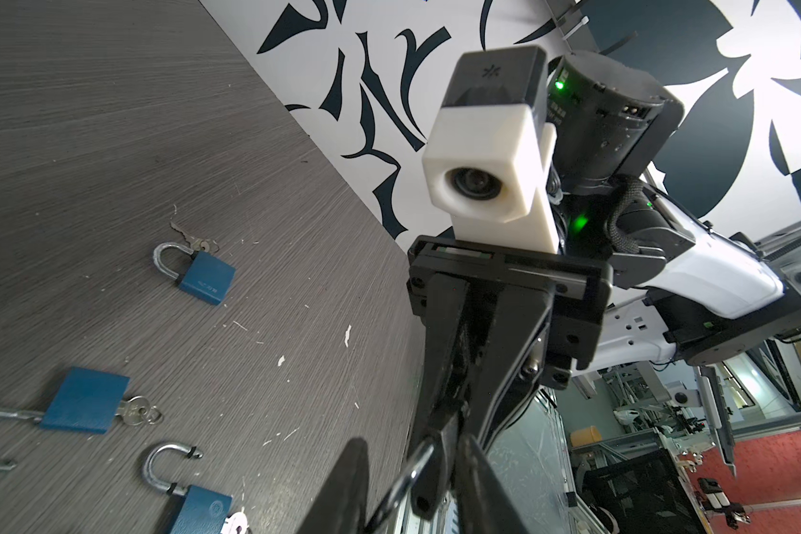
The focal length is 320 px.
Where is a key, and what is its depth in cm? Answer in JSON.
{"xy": [204, 245], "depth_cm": 35.2}
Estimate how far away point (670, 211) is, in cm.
25.9
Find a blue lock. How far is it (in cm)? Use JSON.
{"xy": [204, 281], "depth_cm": 32.0}
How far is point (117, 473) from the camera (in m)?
0.23
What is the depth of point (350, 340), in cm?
45.9
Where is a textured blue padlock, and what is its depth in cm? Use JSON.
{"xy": [90, 394], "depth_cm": 22.4}
